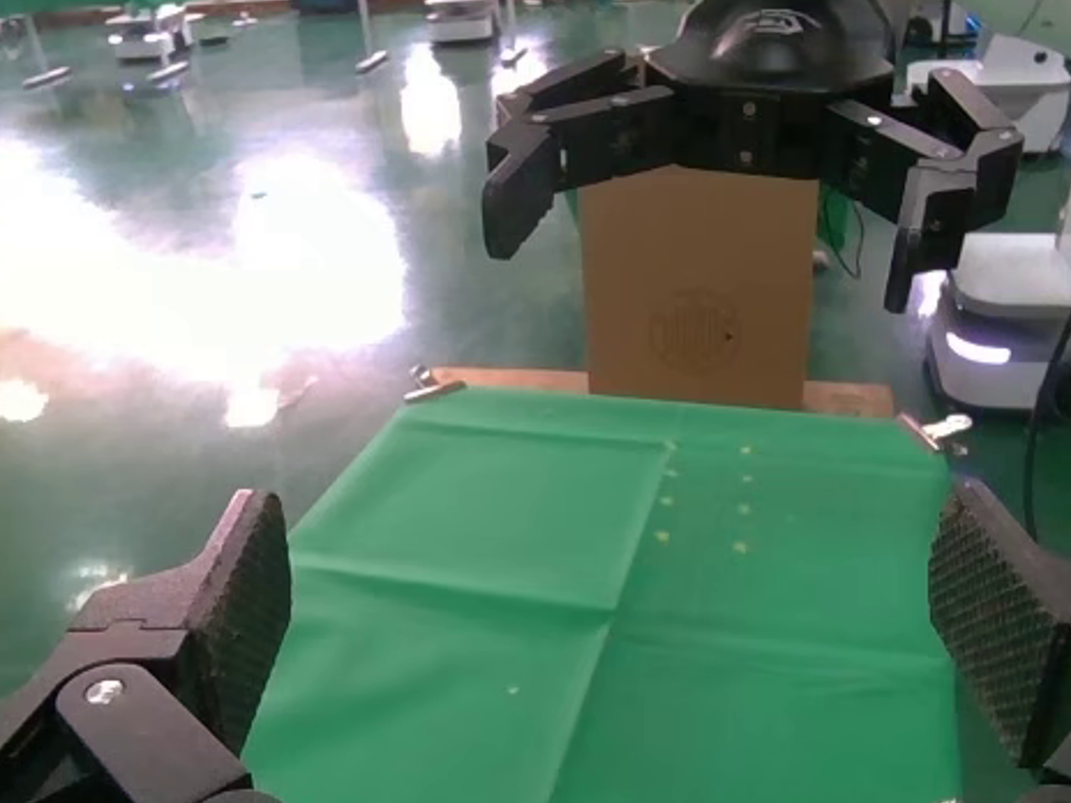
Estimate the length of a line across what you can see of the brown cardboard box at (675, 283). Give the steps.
Actual span ~ 33.5 cm
Opposite edges: (585, 277), (811, 293)
Apparent span = sqrt((811 - 585)**2 + (293 - 277)**2) = 227 px
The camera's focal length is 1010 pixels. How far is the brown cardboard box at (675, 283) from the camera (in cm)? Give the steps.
Distance from the camera = focal length * actual span / apparent span = 1010 * 33.5 / 227 = 149.1 cm
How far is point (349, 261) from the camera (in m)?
3.148
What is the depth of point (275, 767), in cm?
68.4
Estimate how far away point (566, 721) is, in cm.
72.0
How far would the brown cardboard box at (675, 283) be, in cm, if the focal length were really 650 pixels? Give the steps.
Distance from the camera = focal length * actual span / apparent span = 650 * 33.5 / 227 = 95.9 cm
